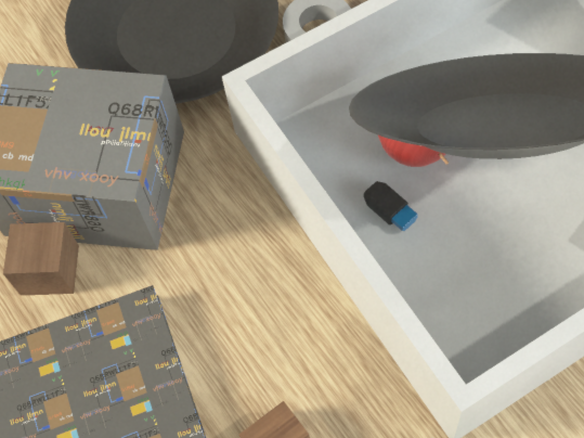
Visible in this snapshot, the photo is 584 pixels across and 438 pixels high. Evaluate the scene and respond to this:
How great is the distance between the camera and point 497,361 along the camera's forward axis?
67.5 cm

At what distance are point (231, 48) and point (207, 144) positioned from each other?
0.304 ft

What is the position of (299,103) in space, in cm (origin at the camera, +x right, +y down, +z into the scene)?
(0.6, -9.2, 77.8)

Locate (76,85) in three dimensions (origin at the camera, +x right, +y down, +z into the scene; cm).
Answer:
(-15.7, -9.8, 71.8)

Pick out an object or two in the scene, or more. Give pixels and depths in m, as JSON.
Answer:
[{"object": "block", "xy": [41, 258], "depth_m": 0.699}, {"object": "plug", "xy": [389, 205], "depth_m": 0.721}, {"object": "plate", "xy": [173, 14], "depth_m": 0.838}, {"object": "box", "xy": [80, 153], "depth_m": 0.691}]

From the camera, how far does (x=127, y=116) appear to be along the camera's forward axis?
2.304 feet

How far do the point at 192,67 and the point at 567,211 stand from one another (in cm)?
32.6

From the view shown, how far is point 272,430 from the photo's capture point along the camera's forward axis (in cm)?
64.2

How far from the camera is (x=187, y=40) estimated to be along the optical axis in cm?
82.4

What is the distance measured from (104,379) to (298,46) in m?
0.278

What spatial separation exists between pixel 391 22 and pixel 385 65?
1.96 inches

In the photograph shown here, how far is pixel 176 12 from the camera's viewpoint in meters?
0.839

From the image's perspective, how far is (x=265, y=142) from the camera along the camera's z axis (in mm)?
697

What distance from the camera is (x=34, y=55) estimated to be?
833mm

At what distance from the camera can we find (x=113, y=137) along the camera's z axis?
27.37 inches
